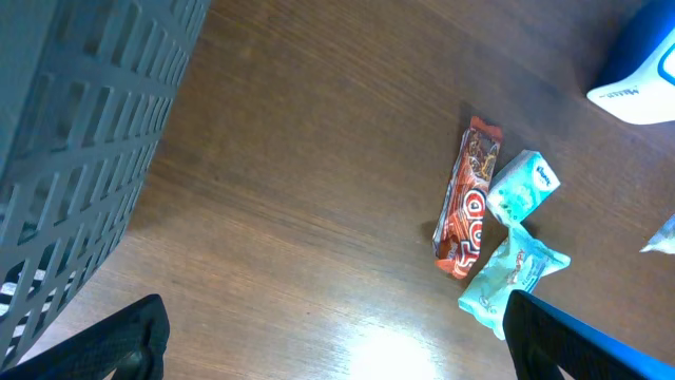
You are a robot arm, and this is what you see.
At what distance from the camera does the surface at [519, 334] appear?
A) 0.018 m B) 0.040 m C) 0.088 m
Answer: C
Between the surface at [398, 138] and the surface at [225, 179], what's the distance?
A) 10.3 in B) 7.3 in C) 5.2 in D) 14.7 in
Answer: B
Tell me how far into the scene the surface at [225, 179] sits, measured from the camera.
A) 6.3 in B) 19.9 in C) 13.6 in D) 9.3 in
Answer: C
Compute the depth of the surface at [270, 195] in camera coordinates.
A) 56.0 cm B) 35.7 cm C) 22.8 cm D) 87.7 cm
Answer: B
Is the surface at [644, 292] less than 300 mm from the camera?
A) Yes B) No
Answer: B
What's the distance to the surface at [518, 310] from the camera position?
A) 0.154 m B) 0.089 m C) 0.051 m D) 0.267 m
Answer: B
